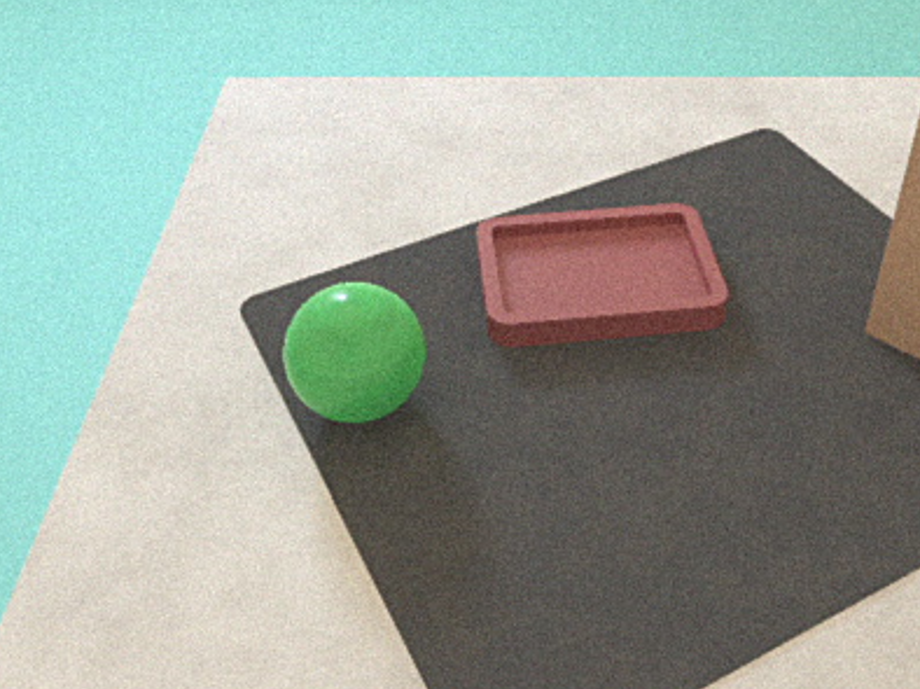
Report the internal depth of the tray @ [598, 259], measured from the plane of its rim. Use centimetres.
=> 0.9
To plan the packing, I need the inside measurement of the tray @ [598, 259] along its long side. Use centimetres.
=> 11.2
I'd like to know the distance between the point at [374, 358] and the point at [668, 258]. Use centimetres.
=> 19.8
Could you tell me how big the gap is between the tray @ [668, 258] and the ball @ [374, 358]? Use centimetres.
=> 4.5
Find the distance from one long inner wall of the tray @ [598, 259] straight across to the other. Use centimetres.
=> 7.4
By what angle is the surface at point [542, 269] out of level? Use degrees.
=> 0
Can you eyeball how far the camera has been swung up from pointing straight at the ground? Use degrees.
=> 46
